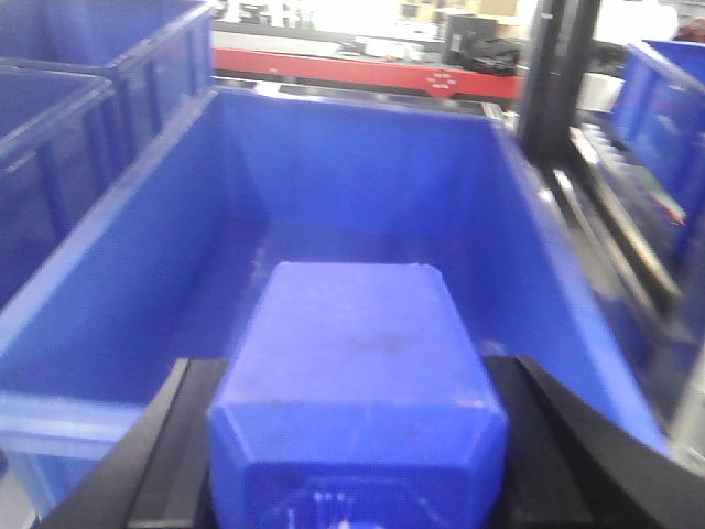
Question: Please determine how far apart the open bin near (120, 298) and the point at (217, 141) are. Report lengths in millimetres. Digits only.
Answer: 266

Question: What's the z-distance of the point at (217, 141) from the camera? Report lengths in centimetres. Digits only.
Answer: 64.9

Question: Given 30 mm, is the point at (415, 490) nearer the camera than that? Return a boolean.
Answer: false

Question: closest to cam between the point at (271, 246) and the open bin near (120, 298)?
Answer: open bin near (120, 298)

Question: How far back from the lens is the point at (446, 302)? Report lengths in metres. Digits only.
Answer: 0.098

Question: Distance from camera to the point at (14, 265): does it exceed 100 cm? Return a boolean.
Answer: false

